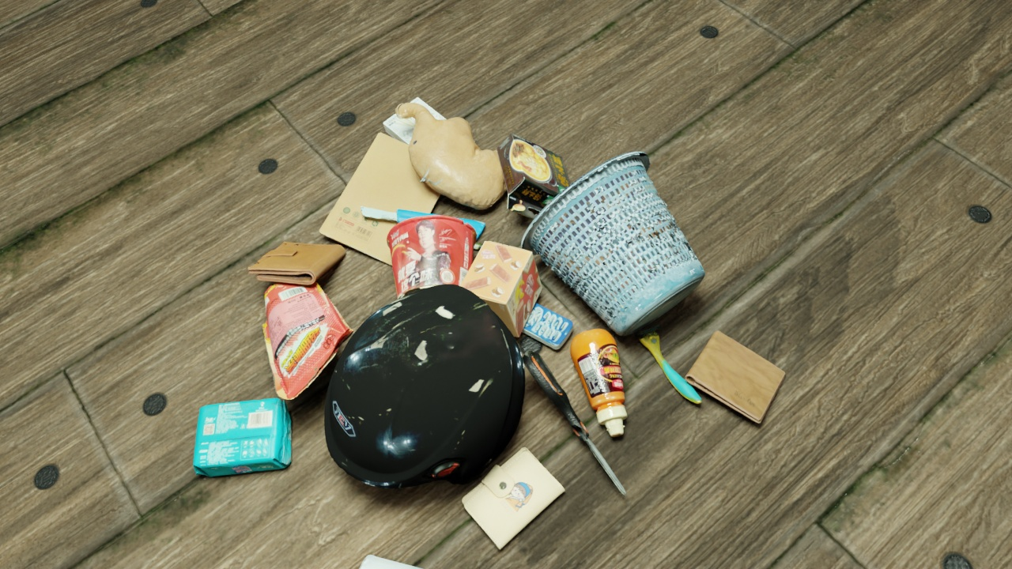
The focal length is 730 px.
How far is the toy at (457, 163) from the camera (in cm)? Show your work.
Edge pixels: (398, 106), (496, 202)
Physical span ≈ 22.4 cm
Apparent span = √((496 − 398)² + (202 − 106)²) = 137 px
Distance from the camera = focal length × physical span / apparent span = 730 × 22.4 / 137 = 119.4 cm
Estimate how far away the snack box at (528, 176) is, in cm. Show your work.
Edge pixels: (528, 140), (528, 217)
Physical span ≈ 12.4 cm
Apparent span = 217 − 140 = 77 px
Distance from the camera = focal length × physical span / apparent span = 730 × 12.4 / 77 = 117.6 cm
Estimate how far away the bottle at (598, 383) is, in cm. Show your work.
Edge pixels: (589, 330), (613, 438)
Physical span ≈ 15.4 cm
Apparent span = √((613 − 589)² + (438 − 330)²) = 111 px
Distance from the camera = focal length × physical span / apparent span = 730 × 15.4 / 111 = 101.3 cm
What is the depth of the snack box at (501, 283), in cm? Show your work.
Edge pixels: (531, 252), (499, 317)
Physical span ≈ 10.5 cm
Apparent span = √((531 − 499)² + (317 − 252)²) = 72 px
Distance from the camera = focal length × physical span / apparent span = 730 × 10.5 / 72 = 106.5 cm
